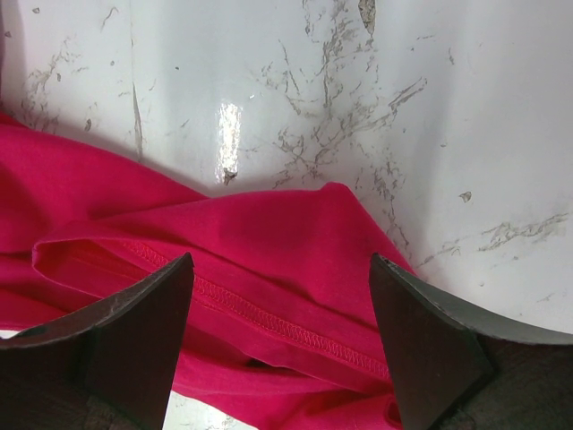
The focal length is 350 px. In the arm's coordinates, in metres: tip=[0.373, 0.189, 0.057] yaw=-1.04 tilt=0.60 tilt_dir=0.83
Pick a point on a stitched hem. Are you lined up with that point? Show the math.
Stitched hem: pixel (268, 316)
Where the gripper would land if it went straight down: (287, 249)
Offset right in the image: about -0.009 m
Offset up in the image: about -0.034 m
Image right, in the arm's axes = (cos(yaw), sin(yaw)) = (cos(-1.04), sin(-1.04)) = (0.506, -0.862)
Image up, in the arm's axes = (-sin(yaw), cos(yaw)) = (0.862, 0.506)
Move = offset right * image right + offset up * image up = -0.009 * (0.506, -0.862) + (-0.034) * (0.862, 0.506) = (-0.034, -0.009) m
New position = tip + move = (0.373, 0.189) + (-0.034, -0.009) = (0.339, 0.180) m
Distance to move = sqrt((-0.034)^2 + (-0.009)^2) = 0.035 m
Lined up (within 0.02 m)? 0.035 >= 0.02, so no
